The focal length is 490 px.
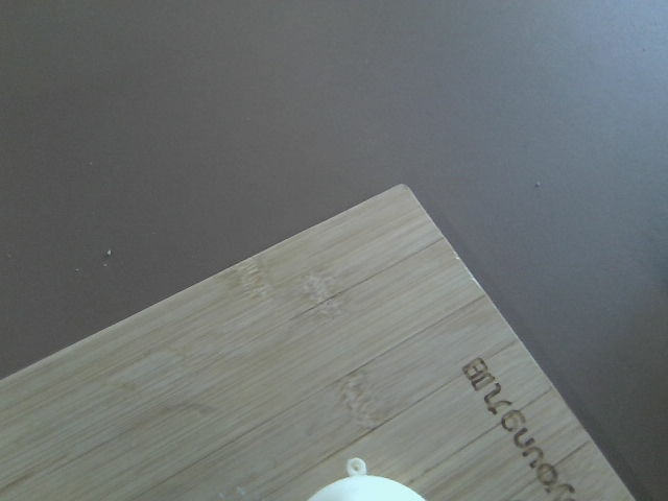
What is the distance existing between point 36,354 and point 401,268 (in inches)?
6.34

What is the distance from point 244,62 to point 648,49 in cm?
24.7

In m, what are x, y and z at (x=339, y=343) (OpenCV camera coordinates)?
(0.002, 0.037, 0.199)

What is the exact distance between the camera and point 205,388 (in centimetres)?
18.9

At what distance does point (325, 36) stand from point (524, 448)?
241 millimetres

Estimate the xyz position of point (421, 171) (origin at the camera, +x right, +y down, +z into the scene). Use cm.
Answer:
(4.5, -4.3, 25.4)

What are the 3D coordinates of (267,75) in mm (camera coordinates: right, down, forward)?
(-38, -100, 273)

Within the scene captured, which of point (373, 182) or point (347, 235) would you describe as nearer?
point (347, 235)

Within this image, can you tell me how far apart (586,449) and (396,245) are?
0.110 metres

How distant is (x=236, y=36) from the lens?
0.284 meters

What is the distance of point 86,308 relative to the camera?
0.215 metres

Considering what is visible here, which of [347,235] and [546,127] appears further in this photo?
[546,127]

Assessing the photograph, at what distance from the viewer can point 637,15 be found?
0.310 metres

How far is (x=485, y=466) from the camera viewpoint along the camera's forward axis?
183mm

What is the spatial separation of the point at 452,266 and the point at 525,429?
7.2cm

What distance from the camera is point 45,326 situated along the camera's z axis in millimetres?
211

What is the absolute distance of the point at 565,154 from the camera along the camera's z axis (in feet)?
0.863

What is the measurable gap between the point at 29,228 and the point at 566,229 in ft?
0.858

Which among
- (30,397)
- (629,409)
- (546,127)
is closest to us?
(30,397)

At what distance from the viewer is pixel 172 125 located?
10.10 inches

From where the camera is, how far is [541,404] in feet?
0.636

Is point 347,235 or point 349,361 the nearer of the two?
point 349,361

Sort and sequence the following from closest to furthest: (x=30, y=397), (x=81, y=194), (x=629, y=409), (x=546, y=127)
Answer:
(x=30, y=397) < (x=629, y=409) < (x=81, y=194) < (x=546, y=127)
